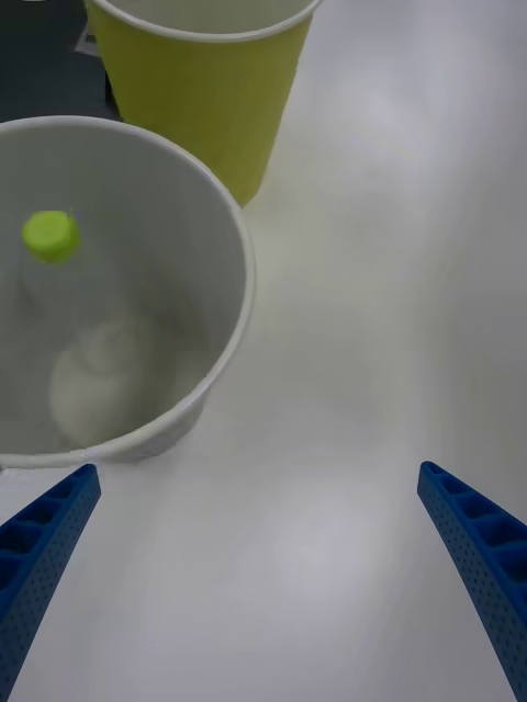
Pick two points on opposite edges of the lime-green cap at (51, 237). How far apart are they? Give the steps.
Real size ≈ 3.4 cm
Edges: (51, 211), (51, 262)
Size in pixels = 262 − 211 = 51 px
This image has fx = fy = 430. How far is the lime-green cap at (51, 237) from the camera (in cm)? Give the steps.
Distance = focal length × real size / size in pixels = 430 × 3.4 / 51 = 28.7 cm
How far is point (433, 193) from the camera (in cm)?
57.7
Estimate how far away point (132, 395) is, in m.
0.434
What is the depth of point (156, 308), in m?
0.441
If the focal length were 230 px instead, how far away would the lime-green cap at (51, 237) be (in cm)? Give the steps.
Distance = focal length × real size / size in pixels = 230 × 3.4 / 51 = 15.3 cm
